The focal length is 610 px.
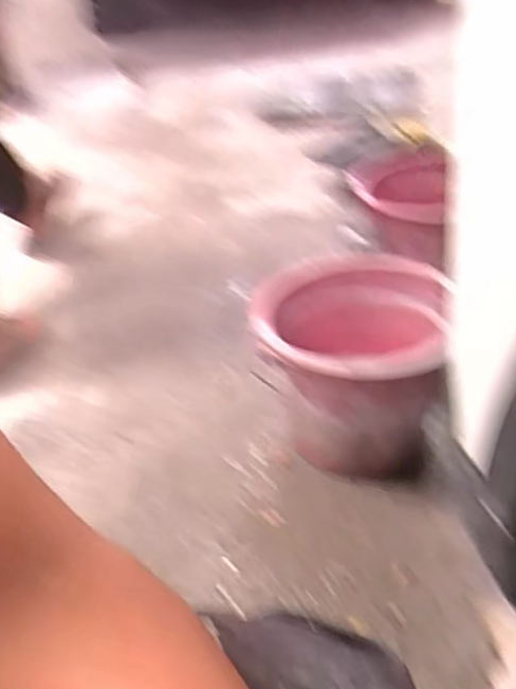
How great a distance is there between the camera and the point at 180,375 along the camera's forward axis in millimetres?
1093

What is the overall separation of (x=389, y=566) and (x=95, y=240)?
3.718ft

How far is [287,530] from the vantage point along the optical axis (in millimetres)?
793

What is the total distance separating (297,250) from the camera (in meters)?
1.478

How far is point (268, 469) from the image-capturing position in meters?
0.875

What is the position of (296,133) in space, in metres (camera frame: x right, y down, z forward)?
(0.123, -0.610, 2.021)

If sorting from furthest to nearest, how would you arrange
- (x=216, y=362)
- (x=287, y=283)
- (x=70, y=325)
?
(x=70, y=325)
(x=216, y=362)
(x=287, y=283)

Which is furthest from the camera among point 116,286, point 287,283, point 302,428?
point 116,286

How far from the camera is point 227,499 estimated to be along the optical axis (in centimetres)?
84.5

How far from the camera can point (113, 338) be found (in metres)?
1.234

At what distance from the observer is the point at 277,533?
2.589ft

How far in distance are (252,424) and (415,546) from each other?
332 mm

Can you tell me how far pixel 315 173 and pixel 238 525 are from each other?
3.821 feet

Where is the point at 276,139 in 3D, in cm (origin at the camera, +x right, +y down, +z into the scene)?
(6.0, -57.5, 195.8)

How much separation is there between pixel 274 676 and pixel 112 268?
1.290 m

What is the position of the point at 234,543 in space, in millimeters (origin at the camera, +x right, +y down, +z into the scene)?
(-31, 266, 782)

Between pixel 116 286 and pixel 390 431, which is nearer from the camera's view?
pixel 390 431

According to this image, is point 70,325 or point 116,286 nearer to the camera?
point 70,325

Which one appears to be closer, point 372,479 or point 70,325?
point 372,479

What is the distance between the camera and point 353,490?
832 millimetres

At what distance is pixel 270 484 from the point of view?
85.8cm

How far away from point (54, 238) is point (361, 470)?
1048 millimetres

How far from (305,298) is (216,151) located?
3.720 feet
